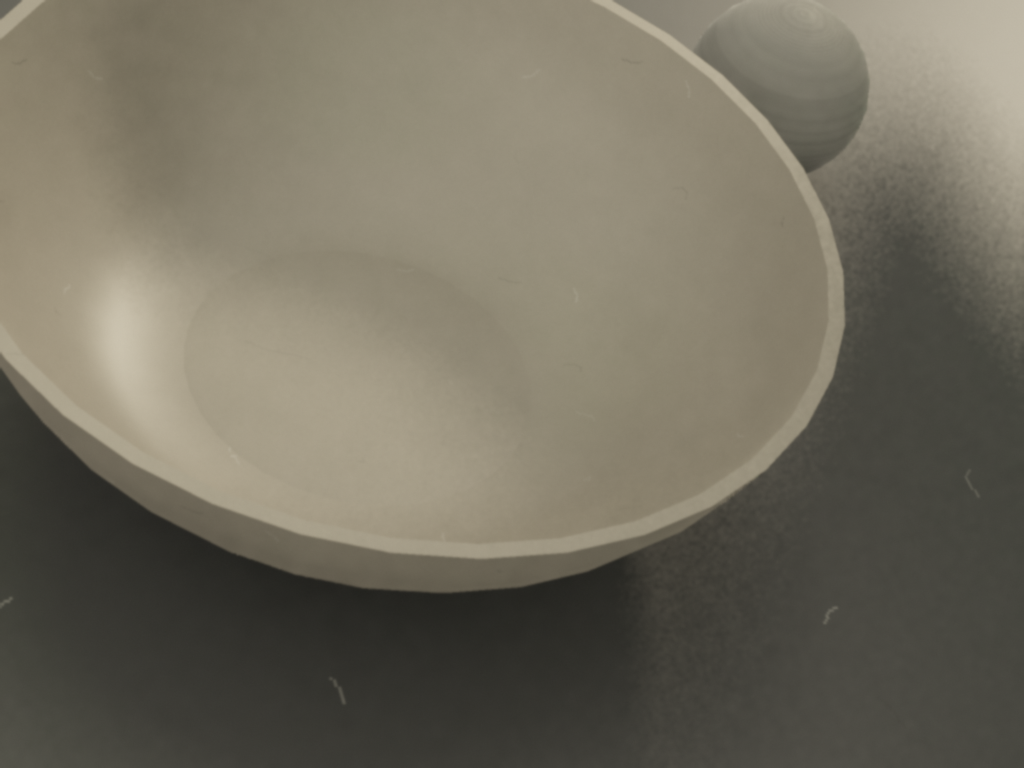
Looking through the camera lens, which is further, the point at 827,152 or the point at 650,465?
the point at 827,152

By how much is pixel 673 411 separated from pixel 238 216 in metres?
0.097

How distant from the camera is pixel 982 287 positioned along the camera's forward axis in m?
0.539

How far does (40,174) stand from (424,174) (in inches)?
3.28

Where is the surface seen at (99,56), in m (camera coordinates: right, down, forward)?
(-0.079, -0.063, 0.476)

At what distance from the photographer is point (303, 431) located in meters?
0.460

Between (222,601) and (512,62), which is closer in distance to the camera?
(222,601)

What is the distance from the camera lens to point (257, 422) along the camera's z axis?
0.459 m

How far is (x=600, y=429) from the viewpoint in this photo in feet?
1.553

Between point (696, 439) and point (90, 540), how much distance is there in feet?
0.365

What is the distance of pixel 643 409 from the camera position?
0.473 metres

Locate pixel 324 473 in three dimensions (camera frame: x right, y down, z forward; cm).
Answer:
(-3.4, 1.6, 45.4)

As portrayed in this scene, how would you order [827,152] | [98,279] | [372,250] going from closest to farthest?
[98,279], [372,250], [827,152]

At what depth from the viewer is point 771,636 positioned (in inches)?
17.93

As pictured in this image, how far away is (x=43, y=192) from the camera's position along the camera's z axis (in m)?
0.462

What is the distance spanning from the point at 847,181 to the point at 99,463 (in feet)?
0.718

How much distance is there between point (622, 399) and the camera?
477 mm
